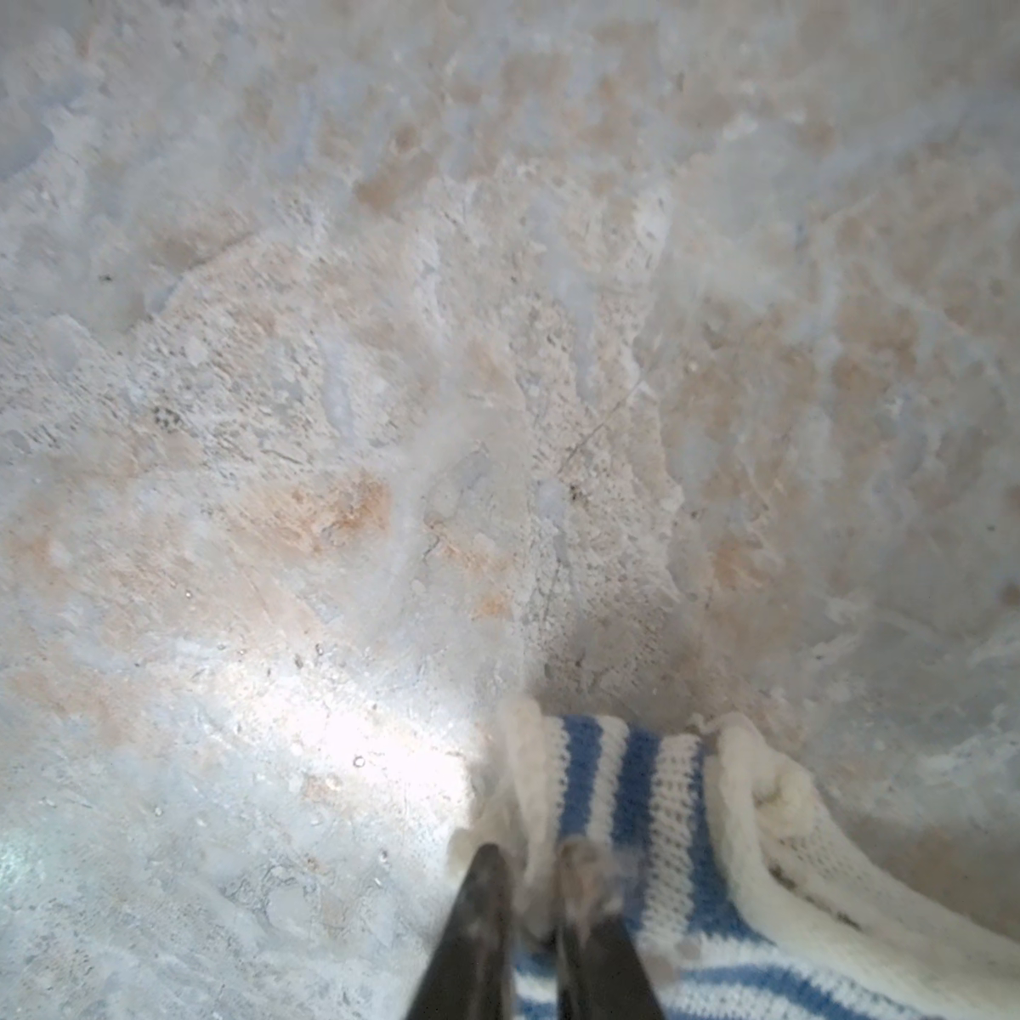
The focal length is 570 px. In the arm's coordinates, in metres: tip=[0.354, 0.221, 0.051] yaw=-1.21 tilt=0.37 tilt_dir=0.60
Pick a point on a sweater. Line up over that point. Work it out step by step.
Sweater: at (645, 796)
Where the gripper would land: (519, 844)
Offset right in the image ≈ 0.024 m
Offset up in the image ≈ 0.006 m
Image right, in the arm's axes = (cos(yaw), sin(yaw)) = (cos(-1.21), sin(-1.21)) = (0.353, -0.936)
Image up, in the arm's axes = (-sin(yaw), cos(yaw)) = (0.936, 0.353)
Move = offset right · image right + offset up · image up = 0.024 · (0.353, -0.936) + 0.006 · (0.936, 0.353) = (0.014, -0.020) m
New position = tip + move = (0.354, 0.221) + (0.014, -0.020) = (0.368, 0.201) m
Length of the move = √(0.014² + (-0.020)²) = 0.024 m
Lined up before moving (within 0.02 m)? 0.024 ≥ 0.02, so no
